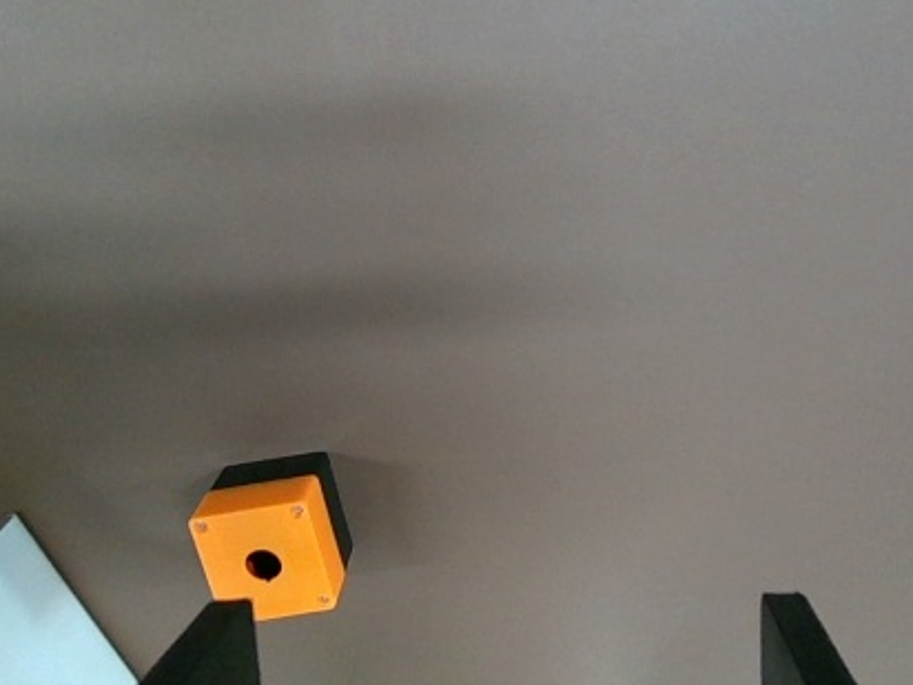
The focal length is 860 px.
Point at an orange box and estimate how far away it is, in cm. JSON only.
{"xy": [267, 526], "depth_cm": 51.2}
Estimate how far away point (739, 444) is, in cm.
58.2
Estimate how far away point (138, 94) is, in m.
0.490
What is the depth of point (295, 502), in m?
0.510
